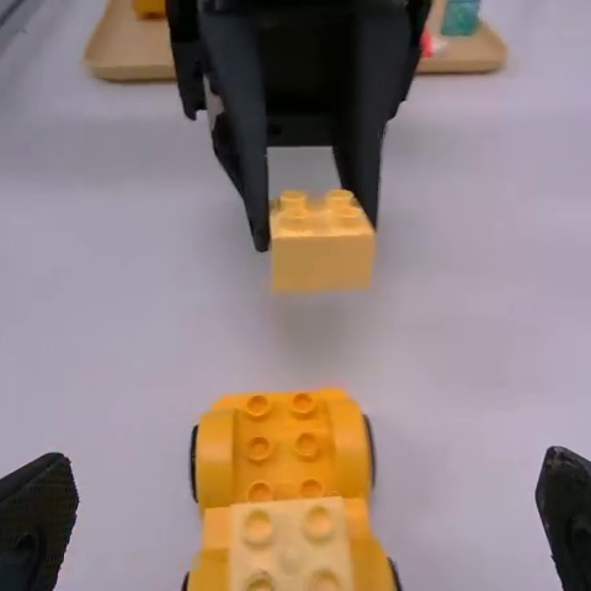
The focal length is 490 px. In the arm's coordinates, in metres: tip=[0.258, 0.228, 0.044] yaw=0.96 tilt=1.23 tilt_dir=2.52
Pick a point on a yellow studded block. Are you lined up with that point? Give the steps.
Yellow studded block: pixel (320, 239)
Spot straight below the gripper: (299, 553)
Offset right in the image ≈ 0.005 m
Offset up in the image ≈ 0.077 m
Image right, in the arm's axes = (cos(yaw), sin(yaw)) = (cos(0.96), sin(0.96)) = (0.574, 0.819)
Image up, in the arm's axes = (-sin(yaw), cos(yaw)) = (-0.819, 0.574)
Move = offset right * image right + offset up * image up = 0.005 * (0.574, 0.819) + 0.077 * (-0.819, 0.574) = (-0.060, 0.048) m
New position = tip + move = (0.258, 0.228) + (-0.060, 0.048) = (0.198, 0.276) m
Distance to move = sqrt((-0.060)^2 + 0.048^2) = 0.077 m
Lined up (within 0.02 m)? 0.077 >= 0.02, so no
